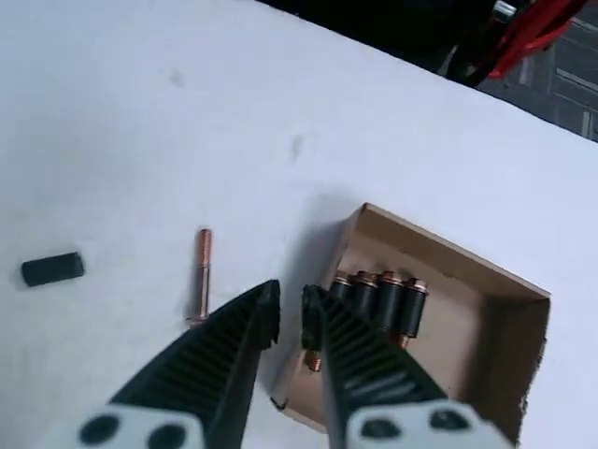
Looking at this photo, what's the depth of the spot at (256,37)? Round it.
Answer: 35 cm
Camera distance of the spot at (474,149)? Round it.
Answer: 37 cm
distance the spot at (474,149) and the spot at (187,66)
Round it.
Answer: 25 cm
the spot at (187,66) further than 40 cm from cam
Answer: No
